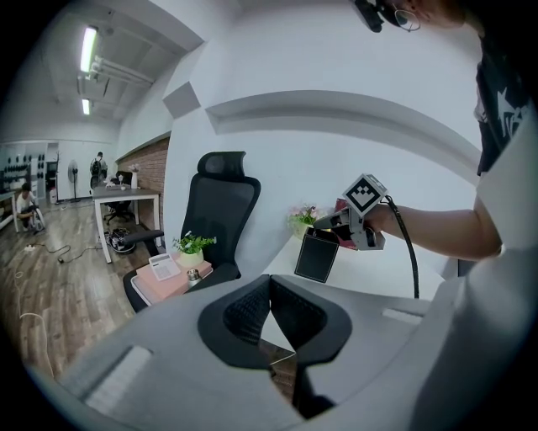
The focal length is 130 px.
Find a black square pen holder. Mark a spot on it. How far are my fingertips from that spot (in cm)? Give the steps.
Where the fingertips would meet: pixel (278, 272), depth ≈ 11.0 cm
Black square pen holder: pixel (320, 244), depth ≈ 28.1 cm
Forward = object depth - fingertip depth = 28.1 - 11.0 = 17.1 cm
Right of the fingertips ≈ 11.2 cm
Down from the fingertips ≈ 1.7 cm
Straight-line distance = sqrt(forward^2 + right^2 + down^2) = sqrt(17.1^2 + 11.2^2 + 1.7^2) = 20.5 cm
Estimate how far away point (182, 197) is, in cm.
82.8
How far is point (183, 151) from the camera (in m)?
0.772
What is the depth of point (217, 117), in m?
0.794
